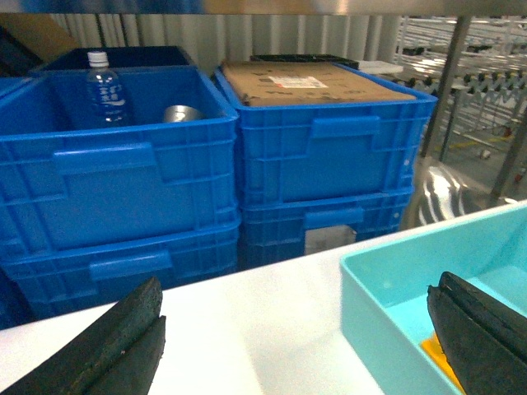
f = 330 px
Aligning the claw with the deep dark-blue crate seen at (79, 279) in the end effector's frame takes 10.6 in left and 9.7 in down.
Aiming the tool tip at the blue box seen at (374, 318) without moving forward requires 3.3 in right and 6.6 in down.
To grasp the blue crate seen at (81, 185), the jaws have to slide left.
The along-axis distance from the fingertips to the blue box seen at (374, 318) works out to 5.0 in.
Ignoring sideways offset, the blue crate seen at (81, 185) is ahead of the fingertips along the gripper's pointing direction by 10.8 in.
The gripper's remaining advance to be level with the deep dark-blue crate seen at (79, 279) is 10.4 in.
